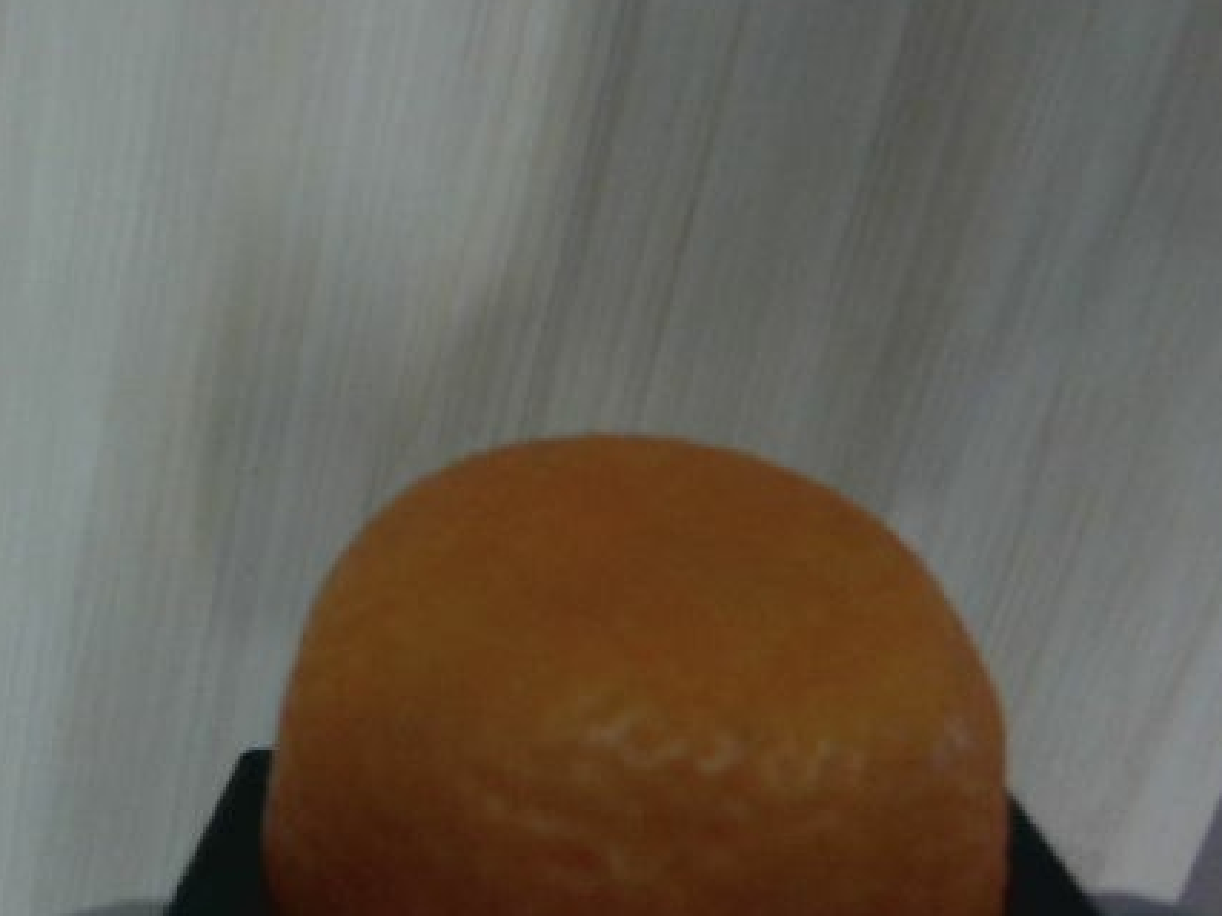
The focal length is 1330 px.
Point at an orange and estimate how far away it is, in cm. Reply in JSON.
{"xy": [642, 728], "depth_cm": 12.1}
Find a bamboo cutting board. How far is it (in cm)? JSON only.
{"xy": [293, 72], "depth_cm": 18.2}
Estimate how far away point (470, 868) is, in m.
0.120
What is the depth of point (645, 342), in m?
0.187
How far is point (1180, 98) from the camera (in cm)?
18.6
